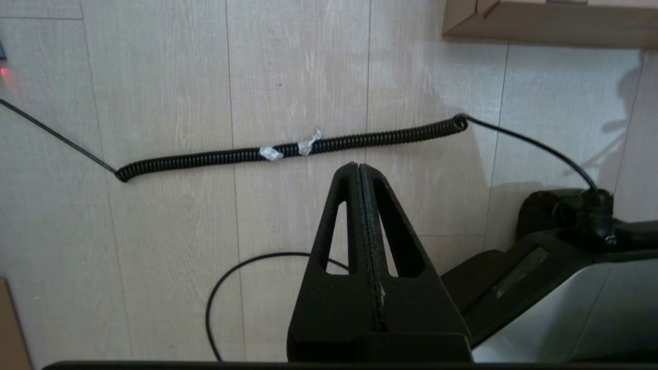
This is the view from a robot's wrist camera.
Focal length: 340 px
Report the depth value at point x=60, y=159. roughly 48.4 cm
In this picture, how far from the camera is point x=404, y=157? roughly 48.9 cm
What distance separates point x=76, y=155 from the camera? roughly 48.3 cm
